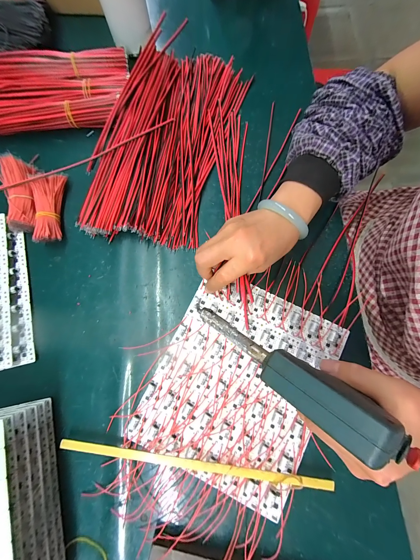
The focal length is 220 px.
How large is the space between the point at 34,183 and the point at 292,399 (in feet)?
1.296

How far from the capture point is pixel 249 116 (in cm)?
34.4

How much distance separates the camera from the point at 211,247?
9.25 inches

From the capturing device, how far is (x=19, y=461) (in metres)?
0.223

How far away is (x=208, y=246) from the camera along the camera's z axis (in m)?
0.240

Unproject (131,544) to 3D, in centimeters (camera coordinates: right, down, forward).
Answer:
(-8.9, 29.8, 24.6)

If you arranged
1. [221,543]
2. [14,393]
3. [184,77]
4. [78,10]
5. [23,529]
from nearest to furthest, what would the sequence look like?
[23,529]
[221,543]
[14,393]
[184,77]
[78,10]

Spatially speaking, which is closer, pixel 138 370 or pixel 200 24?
pixel 138 370

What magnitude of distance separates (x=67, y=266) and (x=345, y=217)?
45.0cm

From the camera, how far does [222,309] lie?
0.294 meters

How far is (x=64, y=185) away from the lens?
0.317m

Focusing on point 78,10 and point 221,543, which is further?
point 78,10

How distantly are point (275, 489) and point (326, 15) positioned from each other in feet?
7.902

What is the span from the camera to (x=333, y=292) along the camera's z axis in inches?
11.61

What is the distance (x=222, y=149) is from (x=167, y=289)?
0.227m

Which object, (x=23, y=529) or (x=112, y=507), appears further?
(x=112, y=507)

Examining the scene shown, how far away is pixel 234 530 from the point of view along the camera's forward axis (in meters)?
0.254

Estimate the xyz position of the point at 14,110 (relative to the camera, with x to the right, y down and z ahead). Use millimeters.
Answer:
(-289, -251, 322)

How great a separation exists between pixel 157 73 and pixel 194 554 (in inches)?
24.53

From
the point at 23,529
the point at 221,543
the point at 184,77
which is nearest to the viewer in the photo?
the point at 23,529

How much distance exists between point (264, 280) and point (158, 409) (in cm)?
21.5

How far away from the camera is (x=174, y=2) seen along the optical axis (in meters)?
0.393

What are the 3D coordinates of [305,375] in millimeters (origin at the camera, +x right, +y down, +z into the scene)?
(66, 66, 150)
